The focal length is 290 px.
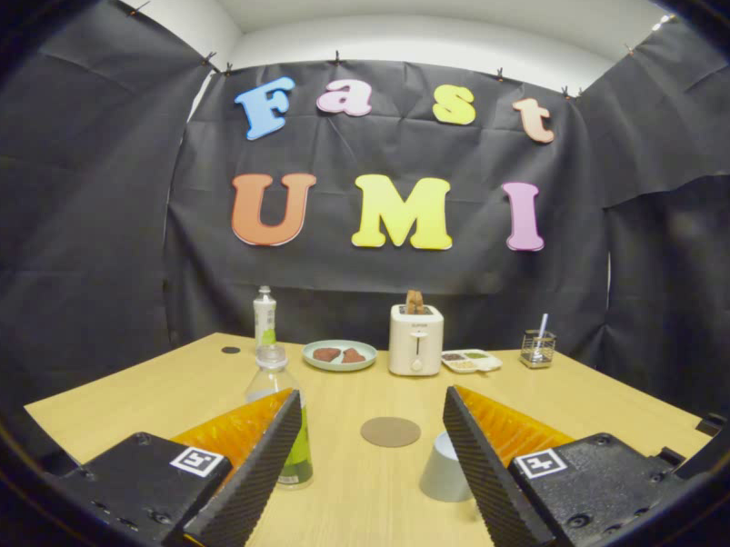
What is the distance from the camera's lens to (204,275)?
0.95m

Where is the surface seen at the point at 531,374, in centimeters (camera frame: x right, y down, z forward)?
(40.5, 29.0, 59.6)

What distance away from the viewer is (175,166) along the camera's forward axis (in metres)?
0.93

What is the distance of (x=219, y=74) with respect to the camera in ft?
3.21

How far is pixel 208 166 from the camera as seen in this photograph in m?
0.97

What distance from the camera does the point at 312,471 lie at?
0.862 feet

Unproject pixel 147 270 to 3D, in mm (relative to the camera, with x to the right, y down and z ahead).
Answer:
(-792, -9, 846)

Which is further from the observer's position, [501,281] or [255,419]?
[501,281]

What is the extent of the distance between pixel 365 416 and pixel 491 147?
113.5 cm

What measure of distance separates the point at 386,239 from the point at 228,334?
0.68 metres

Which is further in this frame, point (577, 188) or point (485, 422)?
point (577, 188)

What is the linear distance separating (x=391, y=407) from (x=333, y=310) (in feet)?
1.73

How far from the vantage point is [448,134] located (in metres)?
1.00

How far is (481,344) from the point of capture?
96.0 centimetres

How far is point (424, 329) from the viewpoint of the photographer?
0.65 metres

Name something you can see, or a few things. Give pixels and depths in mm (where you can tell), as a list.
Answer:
- pale cup (445,471): 220 mm
- small tray (471,361): 714 mm
- white toaster (415,339): 652 mm
- clear bottle (272,379)
- utensil (537,347): 665 mm
- wooden table (354,500)

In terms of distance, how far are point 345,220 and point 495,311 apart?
0.64 m

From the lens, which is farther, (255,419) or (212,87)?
(212,87)
